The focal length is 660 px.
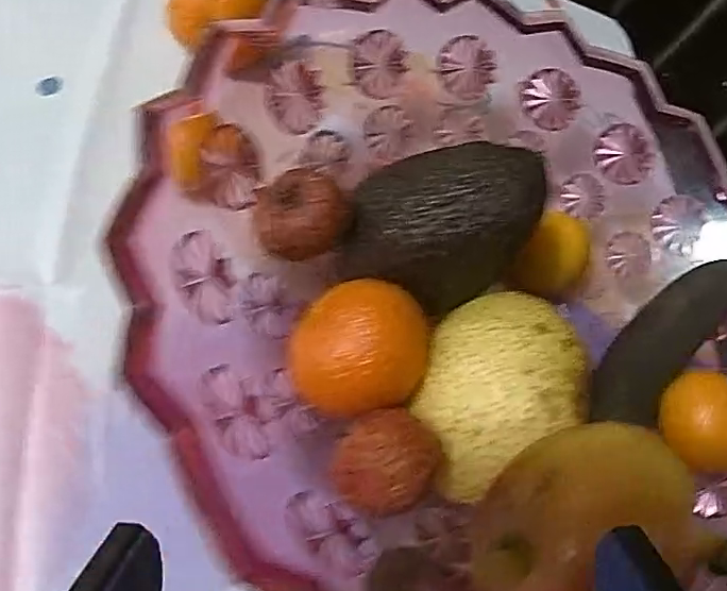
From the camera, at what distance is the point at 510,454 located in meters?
0.187

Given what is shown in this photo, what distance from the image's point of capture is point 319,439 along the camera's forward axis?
206mm

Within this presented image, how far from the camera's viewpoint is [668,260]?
0.284m

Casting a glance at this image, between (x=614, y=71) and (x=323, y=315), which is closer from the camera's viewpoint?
(x=323, y=315)

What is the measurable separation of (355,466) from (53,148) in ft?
0.588

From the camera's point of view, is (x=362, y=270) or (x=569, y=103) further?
(x=569, y=103)

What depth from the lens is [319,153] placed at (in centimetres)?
25.0

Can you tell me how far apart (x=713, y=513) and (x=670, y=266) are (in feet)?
0.390

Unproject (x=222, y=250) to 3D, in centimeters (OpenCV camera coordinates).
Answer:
(-4.5, -1.5, 20.5)

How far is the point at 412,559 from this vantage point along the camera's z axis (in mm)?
187

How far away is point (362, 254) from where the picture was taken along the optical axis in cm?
21.8

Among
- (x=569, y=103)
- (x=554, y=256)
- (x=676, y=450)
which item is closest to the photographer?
(x=676, y=450)

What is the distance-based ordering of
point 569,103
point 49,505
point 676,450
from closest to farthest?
point 49,505 < point 676,450 < point 569,103

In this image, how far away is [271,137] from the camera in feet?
0.755

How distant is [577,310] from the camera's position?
0.289 m

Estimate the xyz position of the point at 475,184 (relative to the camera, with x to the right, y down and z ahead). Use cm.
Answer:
(3.6, -3.6, 20.9)

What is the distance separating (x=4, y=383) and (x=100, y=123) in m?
0.117

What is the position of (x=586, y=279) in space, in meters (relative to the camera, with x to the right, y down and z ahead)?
(0.103, -0.009, 0.293)

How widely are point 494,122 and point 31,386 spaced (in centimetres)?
22.0

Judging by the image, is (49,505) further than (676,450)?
No

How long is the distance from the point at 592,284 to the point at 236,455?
196 mm

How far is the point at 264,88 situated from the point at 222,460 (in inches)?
5.26

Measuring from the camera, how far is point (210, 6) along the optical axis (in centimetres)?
25.8
